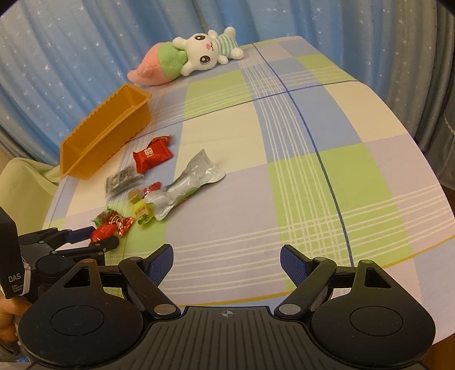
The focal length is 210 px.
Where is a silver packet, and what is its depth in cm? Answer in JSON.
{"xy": [199, 172], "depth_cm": 29.3}
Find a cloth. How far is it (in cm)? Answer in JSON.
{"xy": [326, 174], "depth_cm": 25.2}
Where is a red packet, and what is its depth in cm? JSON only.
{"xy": [157, 152], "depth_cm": 35.3}
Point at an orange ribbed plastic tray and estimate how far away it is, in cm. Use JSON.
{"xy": [113, 118], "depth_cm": 52.3}
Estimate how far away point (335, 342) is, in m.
0.04
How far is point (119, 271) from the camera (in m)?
0.08
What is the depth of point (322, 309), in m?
0.05
